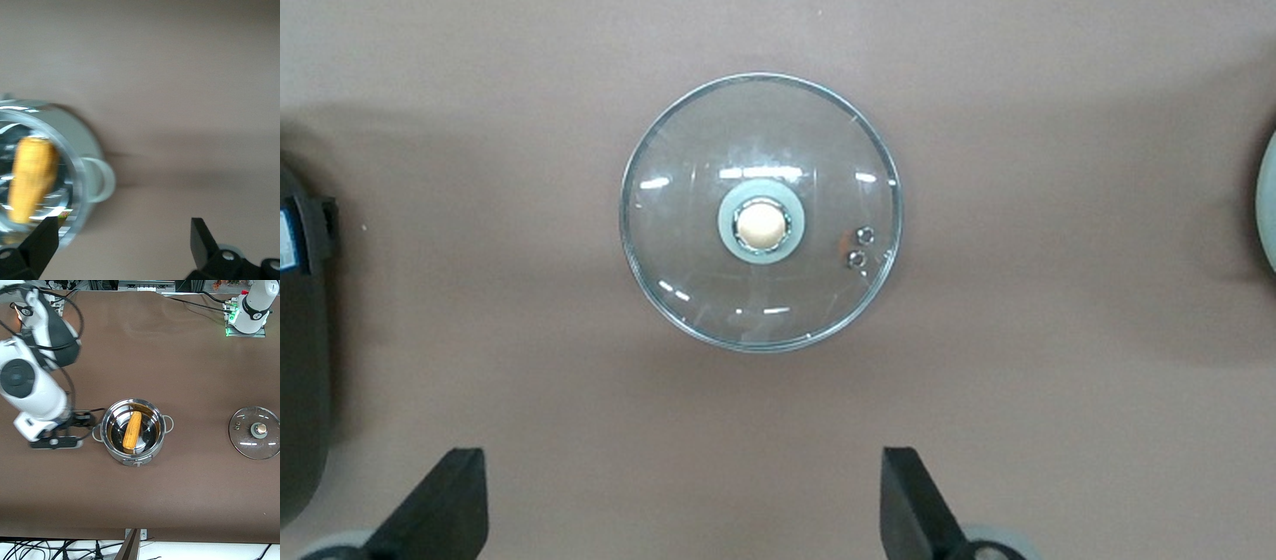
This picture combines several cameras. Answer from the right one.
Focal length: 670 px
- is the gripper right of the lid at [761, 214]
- No.
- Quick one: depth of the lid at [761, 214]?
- 514 mm.
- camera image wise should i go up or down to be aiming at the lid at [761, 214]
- Up.
